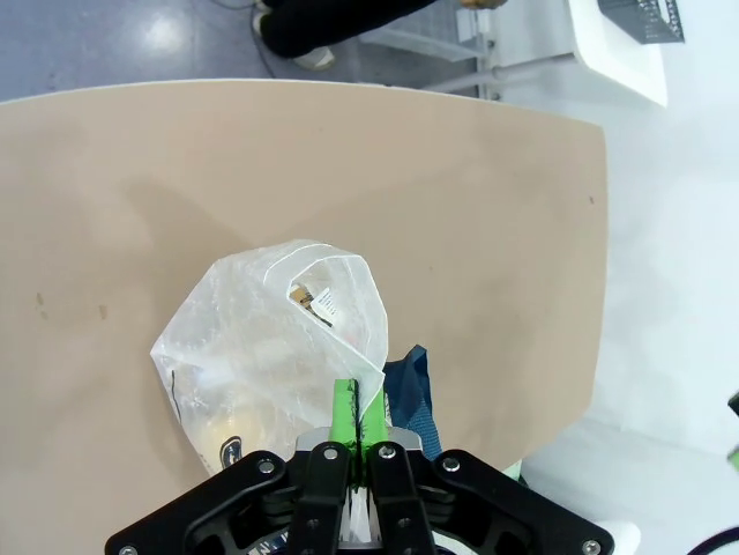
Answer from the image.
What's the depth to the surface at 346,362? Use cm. ~14.9 centimetres.
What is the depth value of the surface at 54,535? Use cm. ~28.5 centimetres.
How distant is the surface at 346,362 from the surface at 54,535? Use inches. ~16.3 inches.
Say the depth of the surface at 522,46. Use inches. ~56.2 inches.
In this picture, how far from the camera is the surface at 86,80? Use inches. ~35.6 inches.
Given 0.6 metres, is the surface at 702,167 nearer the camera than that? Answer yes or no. No.
